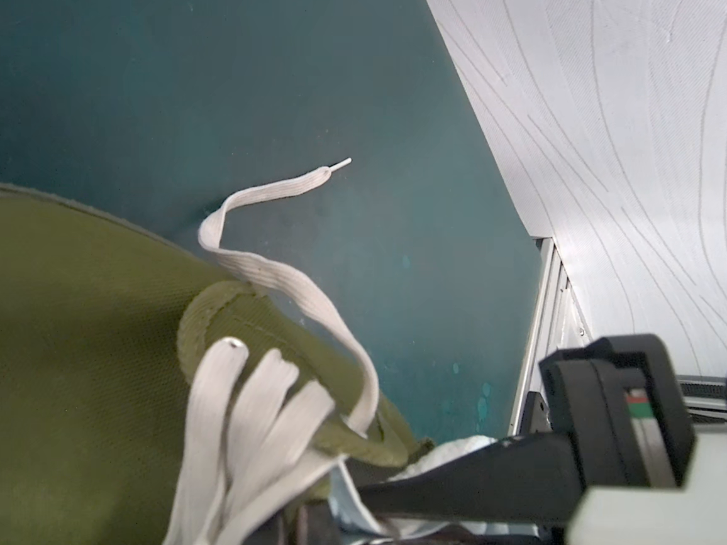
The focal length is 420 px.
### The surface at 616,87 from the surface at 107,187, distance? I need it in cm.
Just about 46.9cm.

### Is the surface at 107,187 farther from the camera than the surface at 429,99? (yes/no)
no

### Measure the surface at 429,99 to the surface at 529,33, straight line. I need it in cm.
That's roughly 14.1cm.

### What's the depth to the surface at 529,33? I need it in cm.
Depth: 43.8cm.

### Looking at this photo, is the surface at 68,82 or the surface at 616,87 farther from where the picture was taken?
Probably the surface at 616,87.

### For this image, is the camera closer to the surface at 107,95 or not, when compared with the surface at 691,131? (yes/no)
yes

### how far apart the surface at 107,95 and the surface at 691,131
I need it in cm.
My estimate is 50.9cm.

